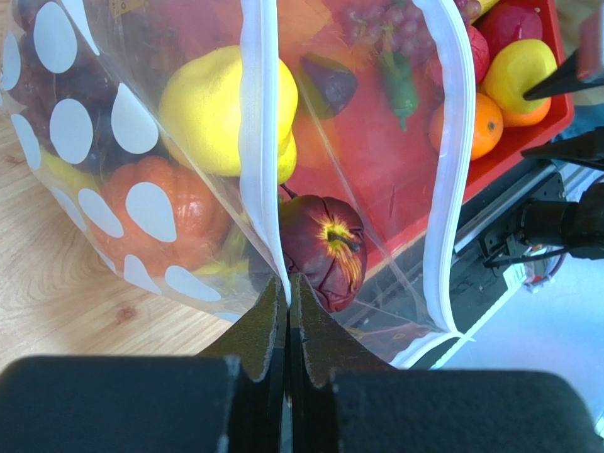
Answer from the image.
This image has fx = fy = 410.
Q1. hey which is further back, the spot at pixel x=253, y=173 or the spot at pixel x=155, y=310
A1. The spot at pixel x=155, y=310.

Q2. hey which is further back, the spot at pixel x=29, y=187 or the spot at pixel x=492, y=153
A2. The spot at pixel x=492, y=153.

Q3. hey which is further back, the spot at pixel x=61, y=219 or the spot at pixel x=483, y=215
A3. The spot at pixel x=483, y=215.

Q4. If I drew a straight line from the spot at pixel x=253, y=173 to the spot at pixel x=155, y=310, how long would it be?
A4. 272 millimetres.

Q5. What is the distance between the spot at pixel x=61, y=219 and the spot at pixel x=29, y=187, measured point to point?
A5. 31 millimetres.

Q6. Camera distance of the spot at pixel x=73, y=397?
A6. 31 millimetres.

